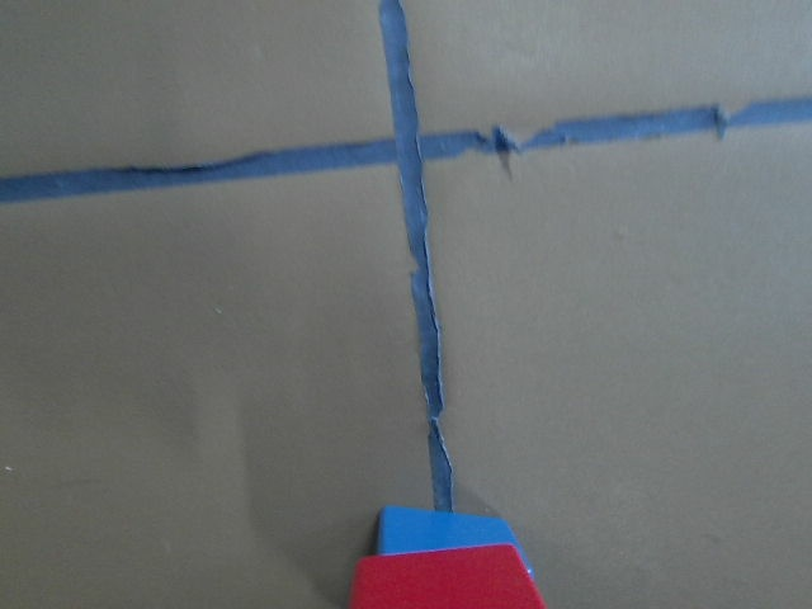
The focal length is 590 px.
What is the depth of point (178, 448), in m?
0.23
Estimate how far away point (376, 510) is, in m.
0.23
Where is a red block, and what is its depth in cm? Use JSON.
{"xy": [470, 577], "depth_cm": 15.0}
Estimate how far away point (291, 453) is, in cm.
22.9
